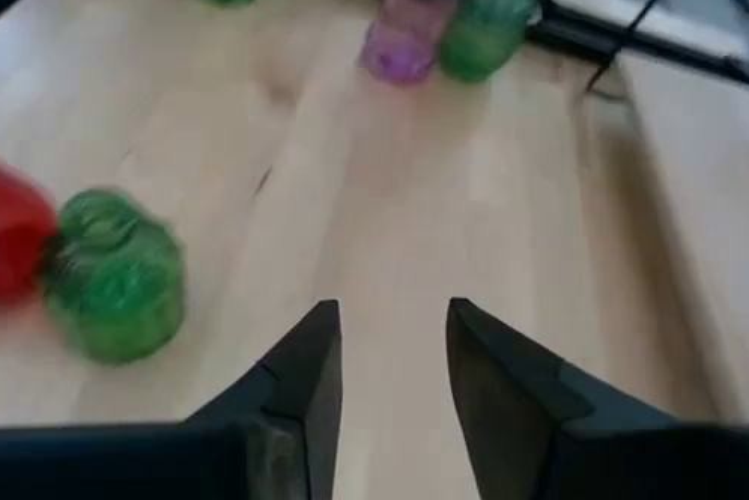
(1) To tow the green vase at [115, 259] toward the nearer side edge of the picture, do you pull it left?
Solution: Yes.
(2) Compared with the spot now at the image centre, does the green vase slip out of the picture later or earlier when the camera turns right?
Solution: Earlier.
